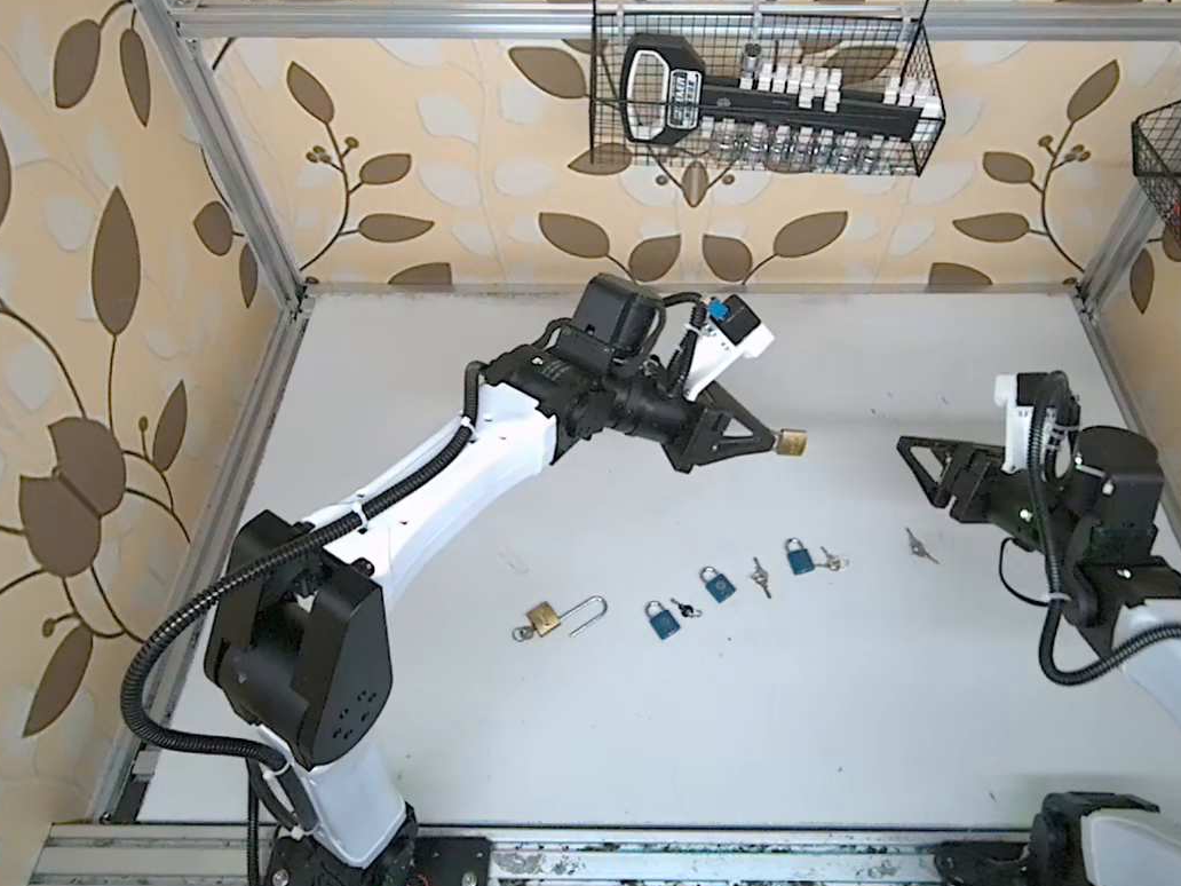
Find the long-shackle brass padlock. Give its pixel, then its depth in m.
(543, 619), 0.906 m
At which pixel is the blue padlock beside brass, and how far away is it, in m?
(665, 625), 0.904 m
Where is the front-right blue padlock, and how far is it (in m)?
(798, 561), 0.951 m
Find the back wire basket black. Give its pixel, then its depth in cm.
(791, 74), 83.1 cm
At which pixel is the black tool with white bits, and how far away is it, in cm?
(667, 97), 86.3 cm
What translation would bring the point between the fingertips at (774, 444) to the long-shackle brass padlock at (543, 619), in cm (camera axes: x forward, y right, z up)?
14.0, -22.6, -20.0
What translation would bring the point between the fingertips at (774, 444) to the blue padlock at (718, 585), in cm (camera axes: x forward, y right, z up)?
16.6, -3.6, -16.9
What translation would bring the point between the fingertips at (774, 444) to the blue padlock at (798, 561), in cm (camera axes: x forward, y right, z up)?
18.6, 5.7, -14.7
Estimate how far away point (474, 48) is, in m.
0.985
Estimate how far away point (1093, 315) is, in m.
1.269
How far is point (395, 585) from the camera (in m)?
0.494
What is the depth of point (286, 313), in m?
1.270
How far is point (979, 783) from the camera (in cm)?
81.1
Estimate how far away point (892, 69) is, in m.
0.977
